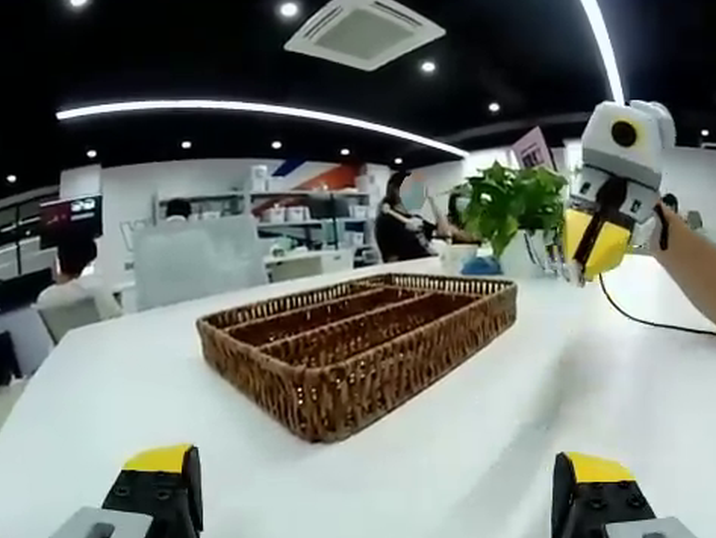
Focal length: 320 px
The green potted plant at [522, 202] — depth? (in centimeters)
~70.4 centimeters
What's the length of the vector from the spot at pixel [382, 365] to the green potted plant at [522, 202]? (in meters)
~0.672 meters
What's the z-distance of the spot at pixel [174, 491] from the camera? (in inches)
~2.5 inches
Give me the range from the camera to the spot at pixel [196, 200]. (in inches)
~157.6 inches
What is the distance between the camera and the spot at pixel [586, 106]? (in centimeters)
~298.2 centimeters
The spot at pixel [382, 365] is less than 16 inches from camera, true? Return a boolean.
true
